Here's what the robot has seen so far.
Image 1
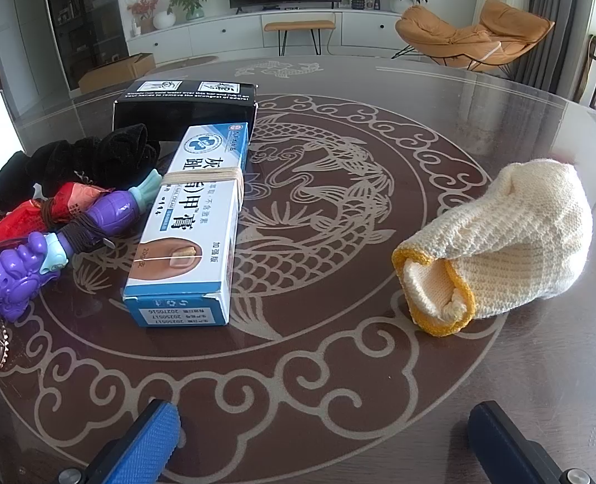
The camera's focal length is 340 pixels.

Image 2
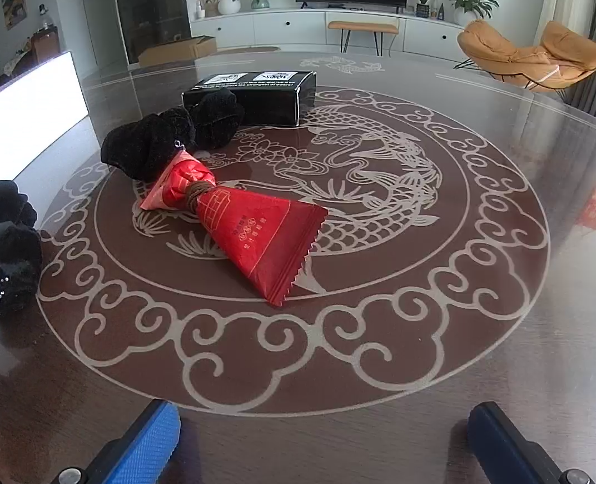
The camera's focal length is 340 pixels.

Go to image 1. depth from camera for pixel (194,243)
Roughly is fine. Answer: 139 mm
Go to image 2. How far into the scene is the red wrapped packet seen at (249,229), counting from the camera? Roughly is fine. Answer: 149 mm
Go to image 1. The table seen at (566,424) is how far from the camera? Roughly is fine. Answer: 91 mm
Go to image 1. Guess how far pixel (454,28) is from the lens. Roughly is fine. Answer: 1666 mm
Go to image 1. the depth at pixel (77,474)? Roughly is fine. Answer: 57 mm
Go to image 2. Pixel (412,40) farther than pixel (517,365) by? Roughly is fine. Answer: 2101 mm
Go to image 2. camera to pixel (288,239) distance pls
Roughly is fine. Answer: 145 mm
